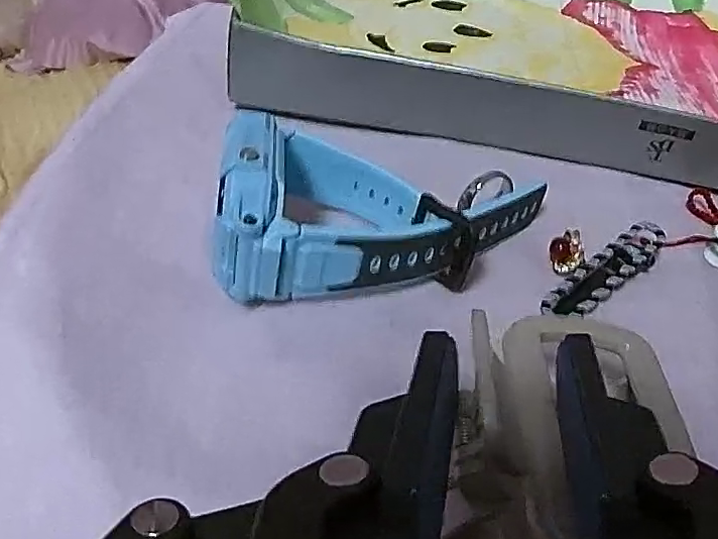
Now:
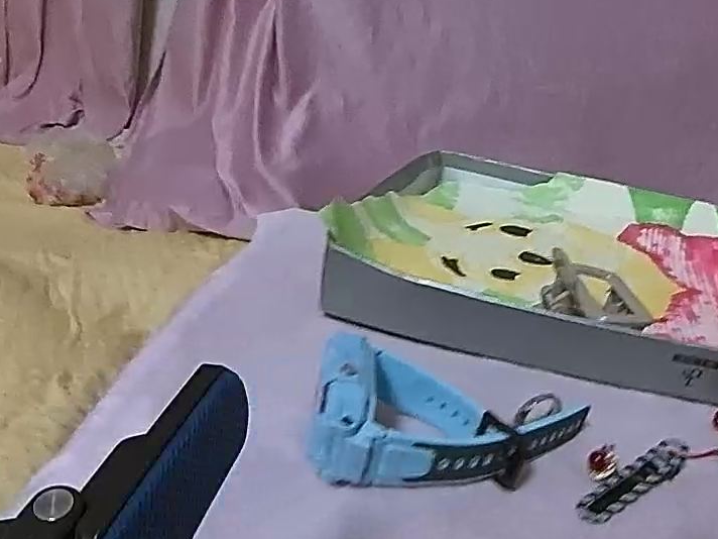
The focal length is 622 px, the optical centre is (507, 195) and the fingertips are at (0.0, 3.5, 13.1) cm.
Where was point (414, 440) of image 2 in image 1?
[336, 236]
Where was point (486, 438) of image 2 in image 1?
[425, 228]
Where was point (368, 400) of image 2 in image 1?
[275, 189]
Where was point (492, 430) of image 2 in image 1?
[432, 217]
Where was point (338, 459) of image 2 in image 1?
[246, 270]
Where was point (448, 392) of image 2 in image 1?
[375, 174]
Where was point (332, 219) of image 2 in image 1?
out of view
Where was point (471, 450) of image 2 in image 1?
[408, 244]
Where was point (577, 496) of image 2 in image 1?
[540, 294]
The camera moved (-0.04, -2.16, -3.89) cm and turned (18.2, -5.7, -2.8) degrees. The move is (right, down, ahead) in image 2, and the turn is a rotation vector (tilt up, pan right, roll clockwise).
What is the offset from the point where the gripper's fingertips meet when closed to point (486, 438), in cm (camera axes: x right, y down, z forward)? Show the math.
In image 1: (425, 228)
Lens distortion: small
With the camera's turn undone = (425, 228) rotated by (-18.2, 5.7, 2.8) degrees = (478, 433)
Disparity in x = 478 - 486 = -8 px, too small to triangulate
Depth by eye ~ 20.0 cm
Right of the camera ~ -0.7 cm
Down from the camera ~ 8.2 cm
Offset = (right, down, depth) - fingertips = (-0.7, 8.2, 20.0) - (0.0, 3.5, 13.1) = (-0.7, 4.7, 6.9) cm
Between the fingers? no
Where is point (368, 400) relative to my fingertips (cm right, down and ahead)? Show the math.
In image 1: (275, 189)
Lens distortion: small
With the camera's turn undone = (275, 189) rotated by (-18.2, 5.7, 2.8) degrees = (331, 380)
Disparity in x = 331 - 368 = -37 px
Pixels from centre = 331 - 507 = -176 px
Depth = (focal length * move right - pixels from centre * move ahead) / disparity = (622 * (-0.04) - (-176) * (-3.89)) / (-37) = (-24.88 - 684.64) / (-37) = -709.52 / (-37) = 19.2 cm
Right of the camera ~ -4.5 cm
Down from the camera ~ 6.7 cm
Offset = (right, down, depth) - fingertips = (-4.5, 6.7, 19.2) - (0.0, 3.5, 13.1) = (-4.5, 3.2, 6.1) cm
Between the fingers? no
